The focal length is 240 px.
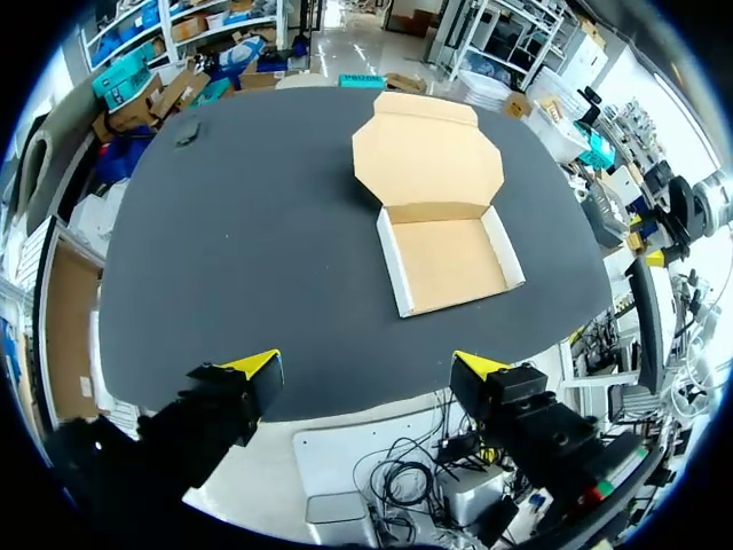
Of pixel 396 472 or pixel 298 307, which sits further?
pixel 396 472

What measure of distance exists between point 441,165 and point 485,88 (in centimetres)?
182.6

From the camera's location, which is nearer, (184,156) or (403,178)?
(403,178)

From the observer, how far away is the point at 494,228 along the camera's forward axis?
1.165 feet

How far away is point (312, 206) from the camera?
0.343 meters

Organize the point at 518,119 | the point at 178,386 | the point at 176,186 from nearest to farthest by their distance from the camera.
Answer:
the point at 178,386
the point at 176,186
the point at 518,119

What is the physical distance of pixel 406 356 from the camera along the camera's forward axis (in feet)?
0.944

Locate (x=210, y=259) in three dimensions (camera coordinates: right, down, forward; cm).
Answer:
(-22.3, -1.4, 28.9)

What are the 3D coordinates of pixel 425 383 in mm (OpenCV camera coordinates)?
(73, 146, 279)

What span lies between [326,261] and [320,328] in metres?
0.088

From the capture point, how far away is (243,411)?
6.5 cm

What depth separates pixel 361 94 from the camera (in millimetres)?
486

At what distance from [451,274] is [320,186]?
0.790ft

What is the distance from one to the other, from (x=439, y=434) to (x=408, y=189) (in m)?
0.974

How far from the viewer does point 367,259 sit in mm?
326

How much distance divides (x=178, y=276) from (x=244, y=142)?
0.278m

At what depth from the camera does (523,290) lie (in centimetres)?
35.1

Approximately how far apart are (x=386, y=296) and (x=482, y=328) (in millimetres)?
152

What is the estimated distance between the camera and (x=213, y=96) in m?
1.102

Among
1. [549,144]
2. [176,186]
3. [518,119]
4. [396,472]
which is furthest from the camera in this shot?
[549,144]

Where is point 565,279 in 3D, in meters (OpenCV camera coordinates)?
(0.411, 0.021, 0.382)

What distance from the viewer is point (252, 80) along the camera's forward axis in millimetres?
1198
